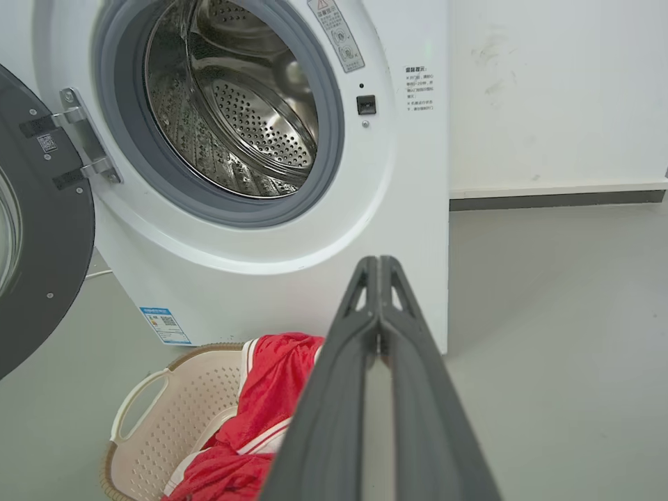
Operator: Which is the more distant of the point at (312, 180) and the dark skirting located at (556, 198)?
Robot: dark skirting located at (556, 198)
Operator: What's the depth to the point at (200, 88), in cm? Digits only.
Robot: 83.4
Operator: Which is closest to the camera between the point at (400, 250) and the point at (144, 334)?
Robot: point at (400, 250)
Operator: Quick one: how much further out is the point at (204, 417) than the point at (10, 202), in cm? Digits only.
Robot: 17.1
Operator: So how far away from us is the point at (8, 438) in this picture, in cm? Digits only.
Robot: 72.1
Operator: Please compute the straight-line distance between the dark skirting located at (556, 198) and the point at (312, 180). Measure in cm. Digits only.
Robot: 88.5
